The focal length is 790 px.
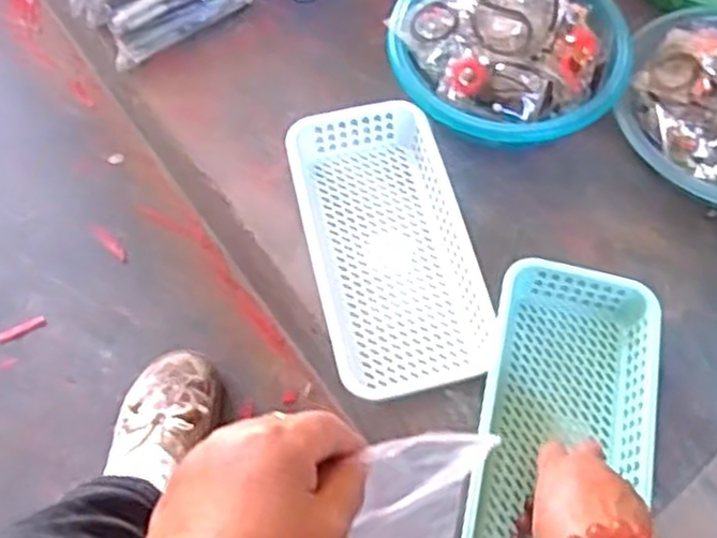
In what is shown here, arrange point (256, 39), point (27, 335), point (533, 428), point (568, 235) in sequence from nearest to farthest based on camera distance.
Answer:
point (533, 428), point (568, 235), point (256, 39), point (27, 335)

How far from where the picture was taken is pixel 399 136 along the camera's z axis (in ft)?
2.432

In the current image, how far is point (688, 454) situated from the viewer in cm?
62.9

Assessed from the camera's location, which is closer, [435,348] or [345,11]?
[435,348]

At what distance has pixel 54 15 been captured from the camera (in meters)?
1.055

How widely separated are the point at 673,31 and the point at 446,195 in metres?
0.293

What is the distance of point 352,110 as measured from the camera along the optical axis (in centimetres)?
72.8

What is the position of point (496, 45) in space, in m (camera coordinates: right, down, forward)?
(0.127, -0.205, 0.700)

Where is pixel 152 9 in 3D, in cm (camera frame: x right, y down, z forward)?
(-20.3, -25.8, 78.1)

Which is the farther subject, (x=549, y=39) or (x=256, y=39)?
(x=256, y=39)

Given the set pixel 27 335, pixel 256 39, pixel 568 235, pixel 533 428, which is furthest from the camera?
pixel 27 335

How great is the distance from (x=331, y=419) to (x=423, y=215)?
14.87 inches

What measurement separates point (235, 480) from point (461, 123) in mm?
456

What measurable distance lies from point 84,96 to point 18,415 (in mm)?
392

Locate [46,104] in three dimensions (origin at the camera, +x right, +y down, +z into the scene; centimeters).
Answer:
(-38.1, -20.4, 99.3)

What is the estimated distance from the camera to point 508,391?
0.641 m

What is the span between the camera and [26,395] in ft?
2.799

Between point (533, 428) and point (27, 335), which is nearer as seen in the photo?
point (533, 428)

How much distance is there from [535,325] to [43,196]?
60.5 cm

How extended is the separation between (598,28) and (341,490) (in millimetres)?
561

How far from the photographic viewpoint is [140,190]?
94.6cm

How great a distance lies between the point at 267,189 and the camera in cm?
74.8

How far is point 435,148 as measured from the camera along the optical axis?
27.82 inches
